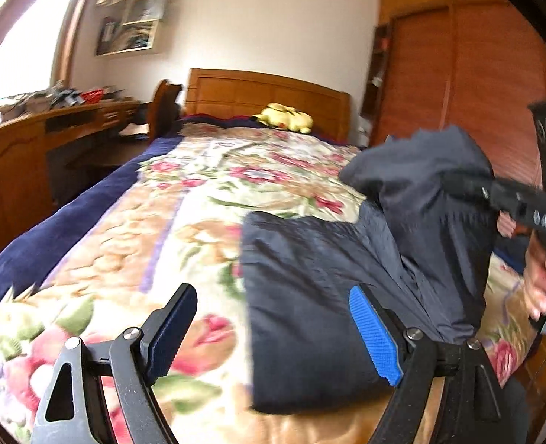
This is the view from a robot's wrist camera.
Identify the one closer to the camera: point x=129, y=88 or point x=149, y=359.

point x=149, y=359

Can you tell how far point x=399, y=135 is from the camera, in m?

1.42 m

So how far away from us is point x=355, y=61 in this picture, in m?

1.70 m

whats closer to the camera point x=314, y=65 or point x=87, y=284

point x=87, y=284

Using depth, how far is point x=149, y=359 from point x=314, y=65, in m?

2.23 m

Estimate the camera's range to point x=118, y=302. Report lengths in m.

0.21 m

